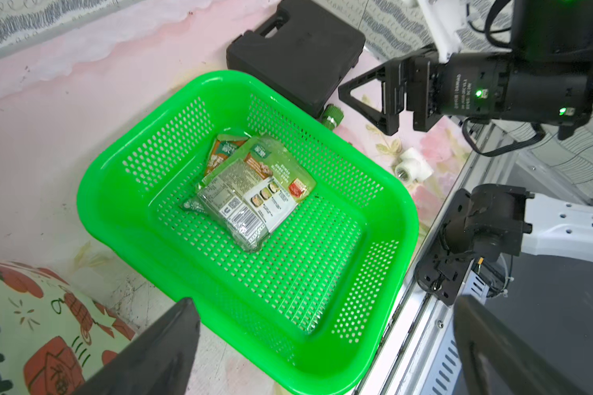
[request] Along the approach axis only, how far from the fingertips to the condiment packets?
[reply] 10.5 inches
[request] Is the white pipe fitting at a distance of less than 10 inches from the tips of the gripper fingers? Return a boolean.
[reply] false
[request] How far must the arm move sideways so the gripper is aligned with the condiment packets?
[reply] left by 4.6 inches
